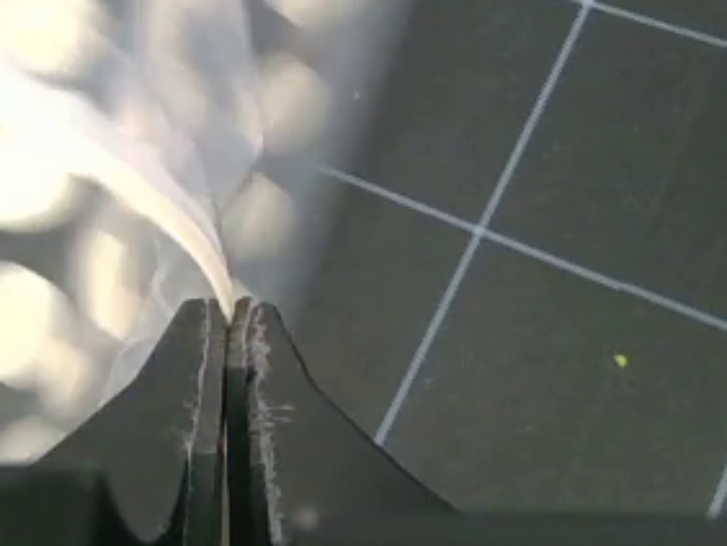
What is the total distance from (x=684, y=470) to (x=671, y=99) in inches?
5.47

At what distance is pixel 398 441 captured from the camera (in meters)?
0.366

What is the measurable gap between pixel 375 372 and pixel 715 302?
12.1 cm

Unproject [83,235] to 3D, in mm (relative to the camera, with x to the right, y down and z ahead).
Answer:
(-114, -15, 403)

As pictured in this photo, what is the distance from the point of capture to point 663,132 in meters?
0.391

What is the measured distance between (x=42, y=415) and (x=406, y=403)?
0.459 ft

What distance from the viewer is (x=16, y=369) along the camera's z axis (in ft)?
1.279

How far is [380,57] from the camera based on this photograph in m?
0.416

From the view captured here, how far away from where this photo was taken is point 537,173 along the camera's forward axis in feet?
1.285

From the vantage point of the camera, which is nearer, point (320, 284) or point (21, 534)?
point (21, 534)

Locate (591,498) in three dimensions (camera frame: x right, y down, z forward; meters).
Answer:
(0.075, 0.075, 0.353)

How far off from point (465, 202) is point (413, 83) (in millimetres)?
56

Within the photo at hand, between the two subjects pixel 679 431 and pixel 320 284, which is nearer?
pixel 679 431

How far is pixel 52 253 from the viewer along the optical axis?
403mm

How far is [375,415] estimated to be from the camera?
0.369 metres

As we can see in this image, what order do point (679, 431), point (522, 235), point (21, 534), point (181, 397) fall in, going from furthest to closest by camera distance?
point (522, 235) > point (679, 431) > point (181, 397) > point (21, 534)

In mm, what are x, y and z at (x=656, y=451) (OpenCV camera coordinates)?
(97, 60, 356)

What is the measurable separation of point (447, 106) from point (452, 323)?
89 mm

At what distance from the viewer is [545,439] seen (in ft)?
1.182

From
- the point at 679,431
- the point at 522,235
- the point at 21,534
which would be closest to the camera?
the point at 21,534

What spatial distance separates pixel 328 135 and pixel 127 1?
0.116 m

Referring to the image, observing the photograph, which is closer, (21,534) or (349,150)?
(21,534)

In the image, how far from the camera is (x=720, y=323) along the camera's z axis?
367 millimetres
